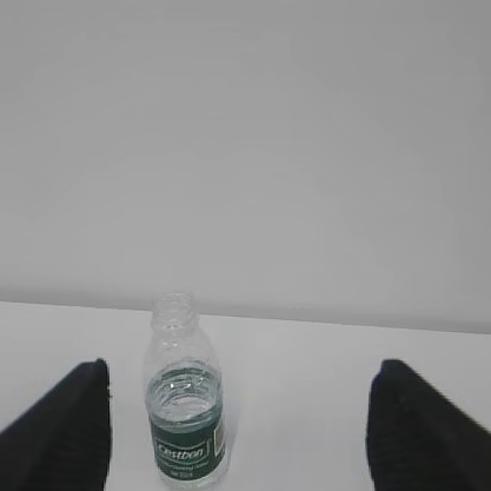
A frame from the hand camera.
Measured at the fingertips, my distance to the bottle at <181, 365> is 11.8 inches.
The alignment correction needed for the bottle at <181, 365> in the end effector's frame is 1.3 inches to the left and 6.6 inches down.
